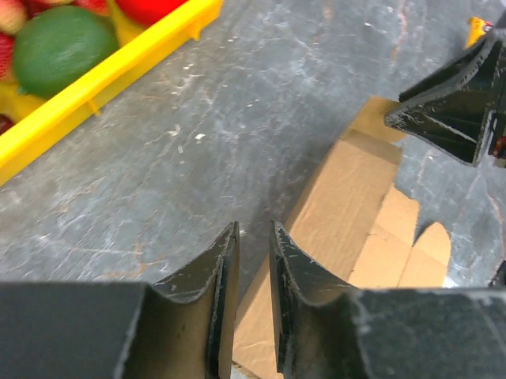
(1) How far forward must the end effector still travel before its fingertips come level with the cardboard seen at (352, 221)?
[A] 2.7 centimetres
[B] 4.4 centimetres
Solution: B
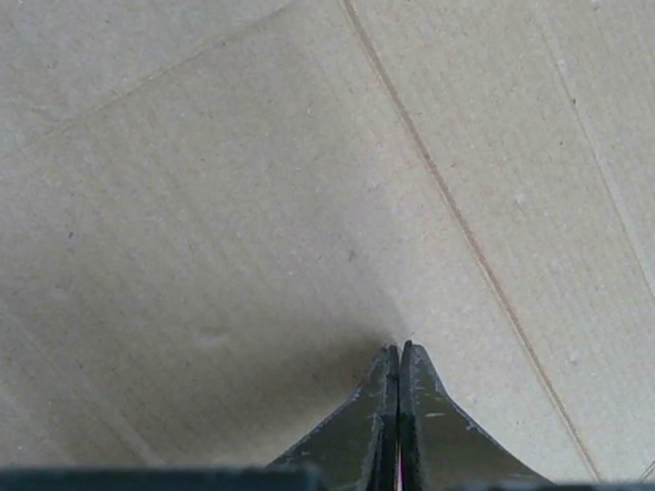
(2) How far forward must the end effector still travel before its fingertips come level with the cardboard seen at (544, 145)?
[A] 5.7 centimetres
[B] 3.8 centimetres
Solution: A
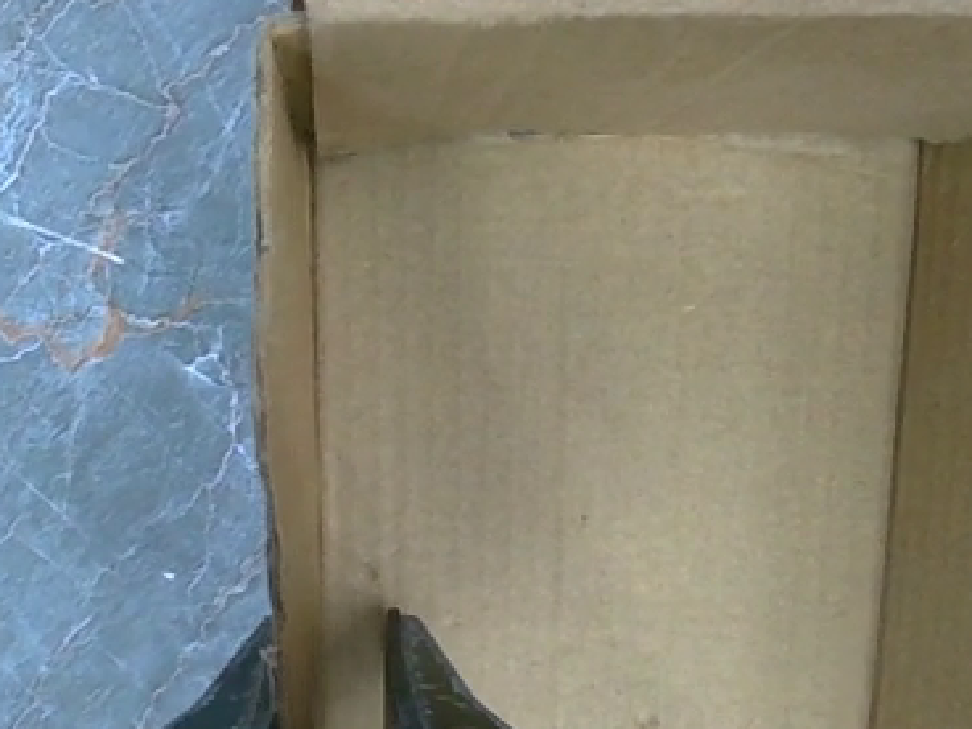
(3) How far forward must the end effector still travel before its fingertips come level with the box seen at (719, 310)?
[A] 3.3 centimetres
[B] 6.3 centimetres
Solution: A
